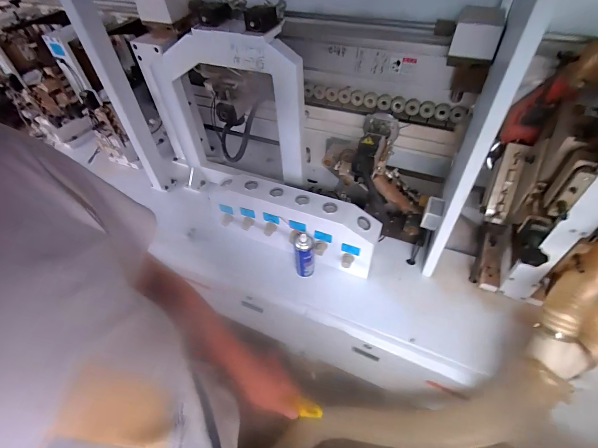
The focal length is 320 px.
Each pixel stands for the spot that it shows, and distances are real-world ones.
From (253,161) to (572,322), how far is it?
129.9 cm

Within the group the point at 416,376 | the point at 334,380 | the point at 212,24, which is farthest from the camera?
the point at 334,380

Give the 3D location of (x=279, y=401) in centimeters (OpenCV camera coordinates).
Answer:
(-3.5, 32.8, 58.9)

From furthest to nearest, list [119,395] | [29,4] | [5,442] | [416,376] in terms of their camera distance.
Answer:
[29,4] > [416,376] > [119,395] > [5,442]

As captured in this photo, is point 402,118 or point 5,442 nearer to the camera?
point 5,442

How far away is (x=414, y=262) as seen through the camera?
3.677 feet

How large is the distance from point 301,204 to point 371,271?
34.7 centimetres

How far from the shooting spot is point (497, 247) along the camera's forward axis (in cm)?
111.7

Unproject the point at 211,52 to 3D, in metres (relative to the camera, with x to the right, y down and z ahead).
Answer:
(-0.270, -0.531, 0.988)

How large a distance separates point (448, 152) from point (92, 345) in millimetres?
1231

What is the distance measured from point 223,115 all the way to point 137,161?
585 mm

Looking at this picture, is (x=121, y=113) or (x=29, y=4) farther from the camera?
(x=29, y=4)

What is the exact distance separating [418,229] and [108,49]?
126.5cm

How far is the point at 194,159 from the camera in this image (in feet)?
4.658

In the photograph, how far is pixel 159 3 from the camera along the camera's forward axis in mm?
1181

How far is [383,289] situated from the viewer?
1.072 m

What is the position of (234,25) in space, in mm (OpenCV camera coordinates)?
(-191, -593, 950)

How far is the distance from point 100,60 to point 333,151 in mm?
876

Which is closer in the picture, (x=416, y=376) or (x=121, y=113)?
(x=416, y=376)

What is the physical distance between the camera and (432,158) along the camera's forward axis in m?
1.244

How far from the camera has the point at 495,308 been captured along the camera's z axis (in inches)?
39.67

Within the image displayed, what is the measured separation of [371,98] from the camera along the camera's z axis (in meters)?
1.174

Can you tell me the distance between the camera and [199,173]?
1446 millimetres
